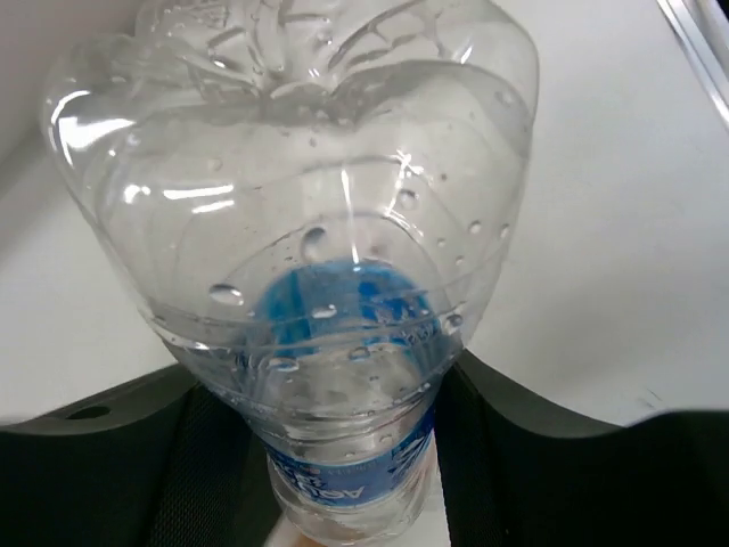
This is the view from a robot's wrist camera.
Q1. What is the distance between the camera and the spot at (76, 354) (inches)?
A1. The camera is 23.6 in from the spot at (76, 354).

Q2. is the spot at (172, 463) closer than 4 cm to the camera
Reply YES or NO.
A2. NO

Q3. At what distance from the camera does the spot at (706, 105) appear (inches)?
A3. About 13.5 in.

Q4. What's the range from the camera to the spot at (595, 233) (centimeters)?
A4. About 38.2 cm from the camera.

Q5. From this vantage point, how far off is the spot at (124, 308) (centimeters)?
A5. 55.8 cm or so.

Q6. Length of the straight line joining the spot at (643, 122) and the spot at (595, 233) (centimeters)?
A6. Roughly 9.4 cm.

